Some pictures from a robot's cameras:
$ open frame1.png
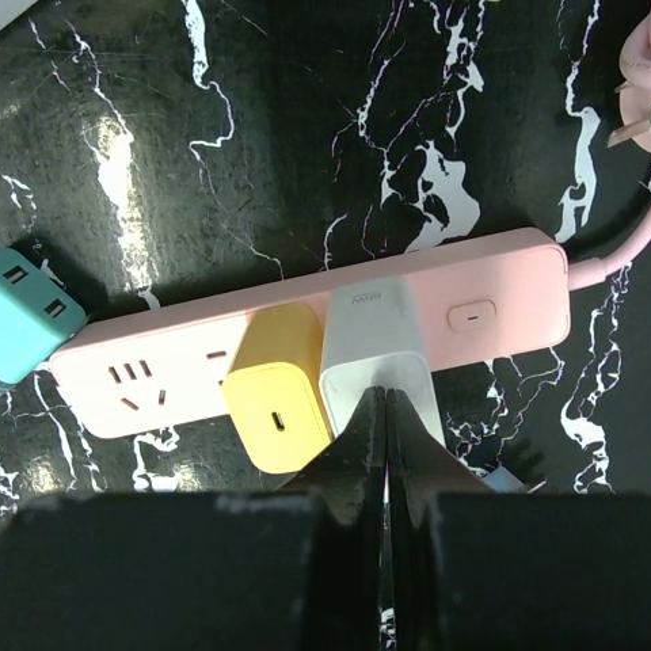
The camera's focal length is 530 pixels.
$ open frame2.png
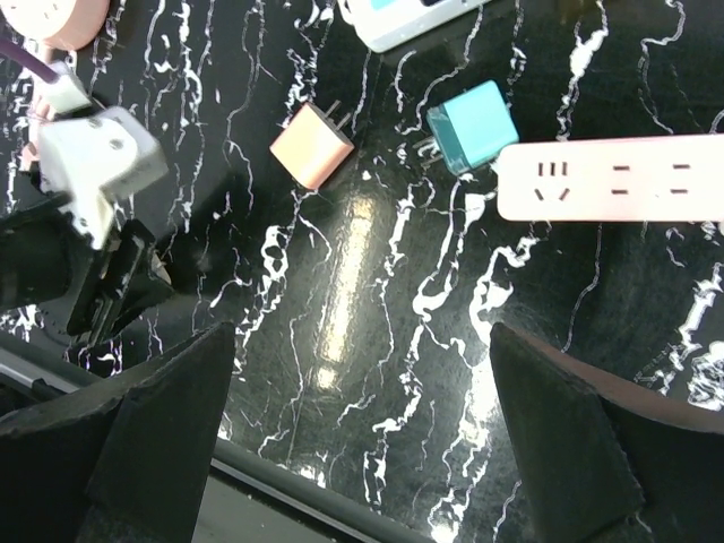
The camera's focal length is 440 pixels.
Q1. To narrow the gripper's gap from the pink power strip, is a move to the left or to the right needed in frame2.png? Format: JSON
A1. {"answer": "right"}

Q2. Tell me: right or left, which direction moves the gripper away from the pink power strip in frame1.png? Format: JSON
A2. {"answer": "right"}

